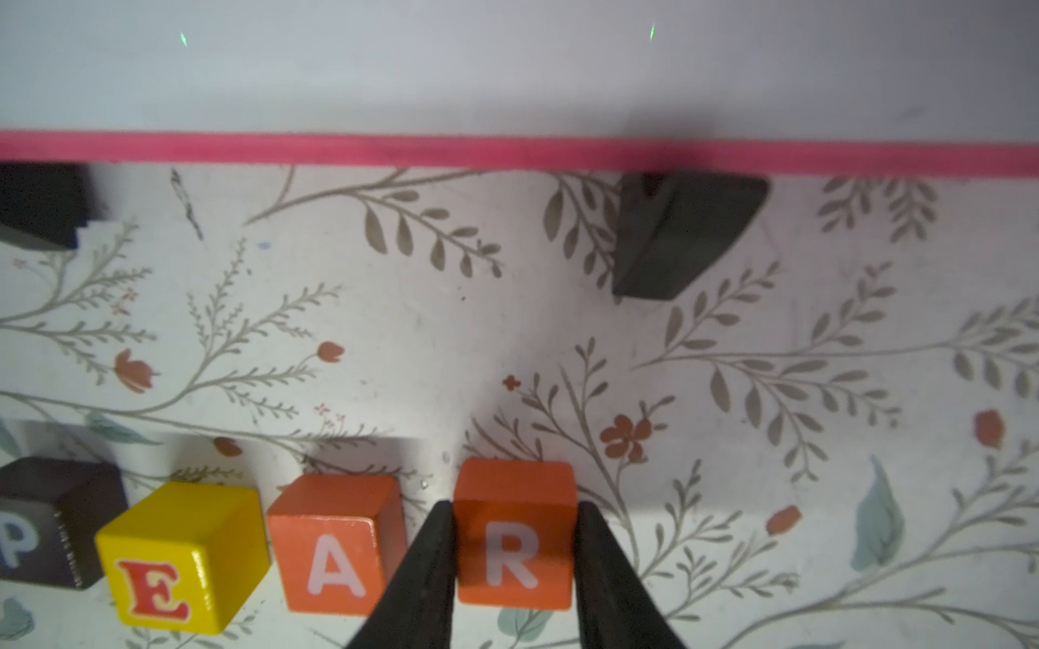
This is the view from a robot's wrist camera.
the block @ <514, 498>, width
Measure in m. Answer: Somewhere near 0.027 meters.
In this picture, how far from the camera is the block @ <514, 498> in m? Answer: 0.085 meters.
